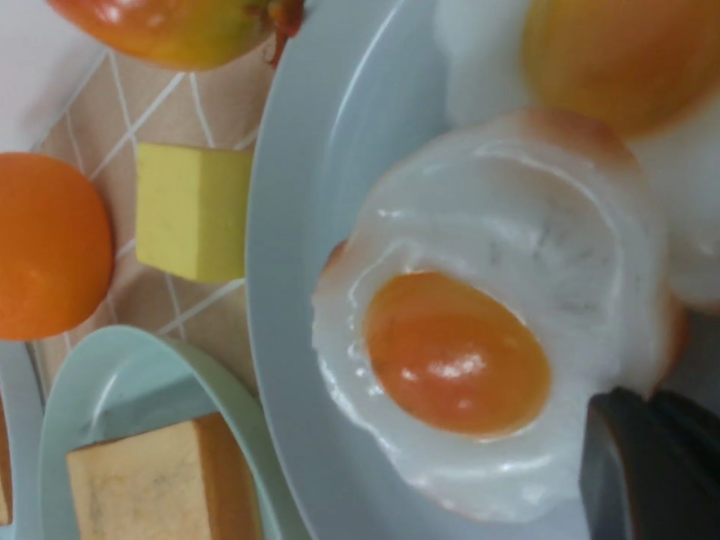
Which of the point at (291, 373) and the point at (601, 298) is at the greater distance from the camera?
The point at (291, 373)
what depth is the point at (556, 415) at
About 0.111m
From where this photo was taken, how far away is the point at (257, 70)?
About 0.214m
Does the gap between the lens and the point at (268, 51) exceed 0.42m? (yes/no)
No
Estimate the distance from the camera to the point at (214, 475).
About 0.217m
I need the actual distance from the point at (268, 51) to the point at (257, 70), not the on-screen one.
About 0.011m
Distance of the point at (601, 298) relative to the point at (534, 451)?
About 0.031m
